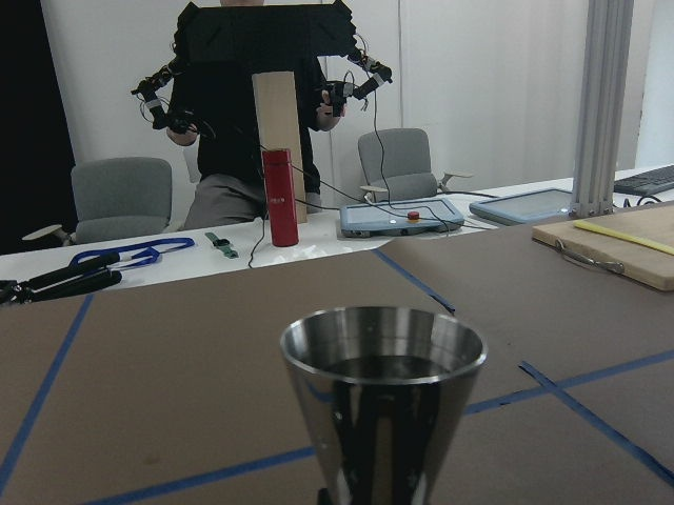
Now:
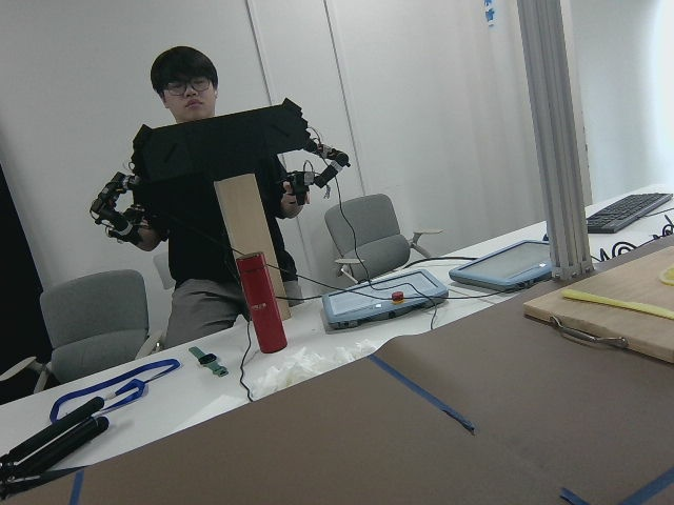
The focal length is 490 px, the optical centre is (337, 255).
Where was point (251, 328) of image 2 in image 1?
[266, 225]
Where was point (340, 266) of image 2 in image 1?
[364, 193]
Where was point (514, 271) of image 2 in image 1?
[533, 212]
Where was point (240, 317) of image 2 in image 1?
[258, 218]
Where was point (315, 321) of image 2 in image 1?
[329, 228]
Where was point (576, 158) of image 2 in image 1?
[620, 92]
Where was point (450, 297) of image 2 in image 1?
[464, 225]
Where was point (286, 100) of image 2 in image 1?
[338, 1]
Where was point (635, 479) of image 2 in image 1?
[593, 364]
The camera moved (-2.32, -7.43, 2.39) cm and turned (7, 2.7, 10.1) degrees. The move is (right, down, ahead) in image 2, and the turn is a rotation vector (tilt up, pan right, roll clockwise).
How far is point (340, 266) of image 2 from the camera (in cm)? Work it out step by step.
Same point in image 1: (364, 193)
Lens distortion: small
With the camera's turn undone = (364, 193) rotated by (-7, -2.7, -10.1) degrees = (335, 251)
Shift in y = 251 - 266 = -15 px
Pixels from centre = 251 - 255 = -4 px
Depth = (focal length × move down - pixels from centre × move ahead) / shift = (490 × (-7.43) - (-4) × 2.39) / (-15) = (-3640.7 - (-9.56)) / (-15) = -3631.14 / (-15) = 242.1 cm
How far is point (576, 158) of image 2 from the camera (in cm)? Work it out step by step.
Same point in image 1: (620, 92)
Lens distortion: small
With the camera's turn undone = (620, 92) rotated by (-7, -2.7, -10.1) degrees = (555, 117)
Shift in y = 117 - 158 = -41 px
Pixels from centre = 117 - 255 = -138 px
Depth = (focal length × move down - pixels from centre × move ahead) / shift = (490 × (-7.43) - (-138) × 2.39) / (-41) = (-3640.7 - (-329.82)) / (-41) = -3310.88 / (-41) = 80.8 cm
